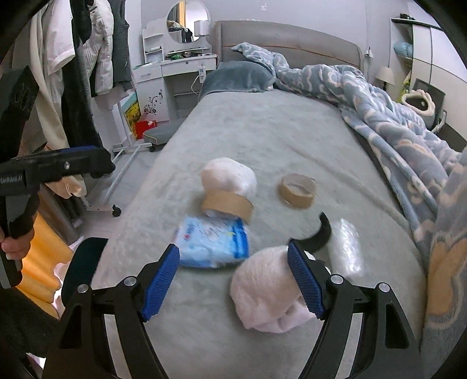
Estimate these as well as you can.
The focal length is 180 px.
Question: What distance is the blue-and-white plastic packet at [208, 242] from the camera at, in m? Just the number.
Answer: 0.156

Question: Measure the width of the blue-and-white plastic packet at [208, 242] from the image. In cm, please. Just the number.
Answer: 7.1

